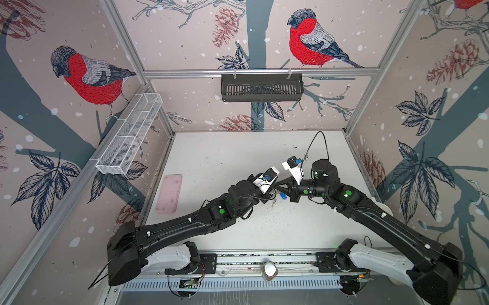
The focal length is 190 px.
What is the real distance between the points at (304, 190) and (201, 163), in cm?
67.0
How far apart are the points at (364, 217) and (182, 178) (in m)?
0.861
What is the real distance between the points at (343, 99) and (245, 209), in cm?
91.2
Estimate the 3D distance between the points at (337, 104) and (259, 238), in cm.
89.3
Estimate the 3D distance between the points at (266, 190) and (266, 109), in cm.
69.1
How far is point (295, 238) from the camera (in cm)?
81.8
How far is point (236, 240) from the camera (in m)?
0.816
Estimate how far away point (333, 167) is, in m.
0.551
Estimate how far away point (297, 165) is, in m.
0.628
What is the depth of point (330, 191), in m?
0.558
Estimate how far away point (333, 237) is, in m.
0.816
